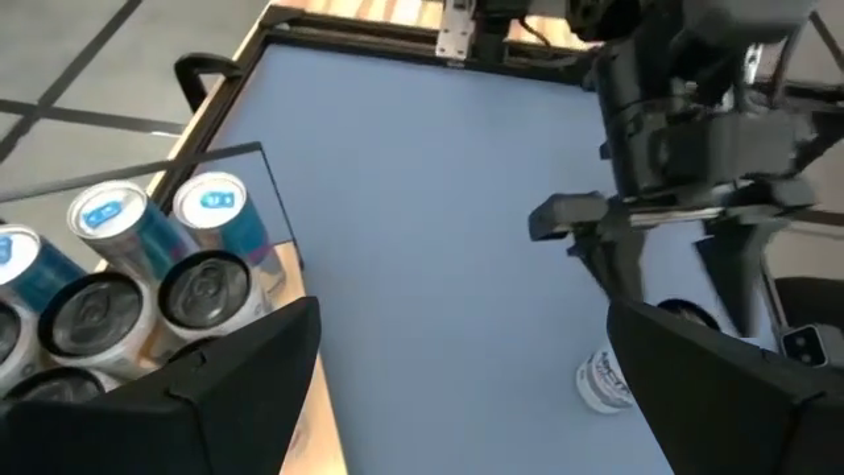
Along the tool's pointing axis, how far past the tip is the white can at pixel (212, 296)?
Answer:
About 13.1 cm.
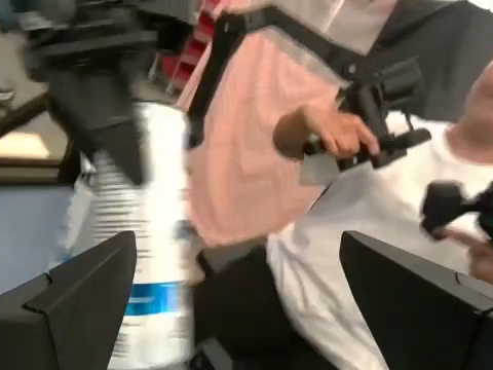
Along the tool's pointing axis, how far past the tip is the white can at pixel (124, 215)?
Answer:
About 7.3 cm.
